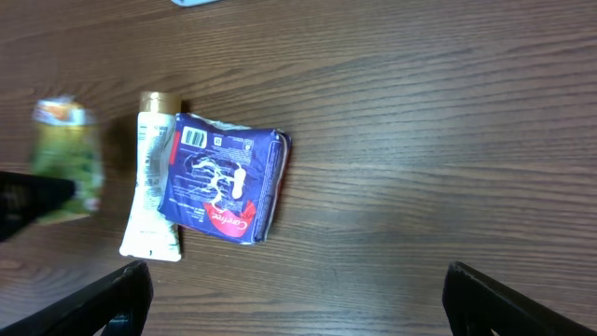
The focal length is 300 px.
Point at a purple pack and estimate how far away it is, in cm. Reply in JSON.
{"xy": [229, 158], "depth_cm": 32.1}
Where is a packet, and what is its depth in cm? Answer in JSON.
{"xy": [67, 152], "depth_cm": 33.2}
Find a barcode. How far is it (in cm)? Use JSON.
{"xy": [193, 138], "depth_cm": 33.4}
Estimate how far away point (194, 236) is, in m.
0.396
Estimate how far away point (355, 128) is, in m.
0.341
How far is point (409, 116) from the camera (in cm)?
32.6
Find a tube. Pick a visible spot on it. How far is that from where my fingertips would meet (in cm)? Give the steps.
Where the fingertips would meet: pixel (295, 277), depth ≈ 9.5 cm
Tube: pixel (150, 241), depth ≈ 37.9 cm
Ahead = object depth - fingertip depth = 37.9 - 9.5 = 28.4 cm
Right of the fingertips ≈ -18.3 cm
Down from the fingertips ≈ 5.9 cm
Distance = √(ahead² + right² + down²) = √(28.4² + (-18.3)² + 5.9²) = 34.3 cm
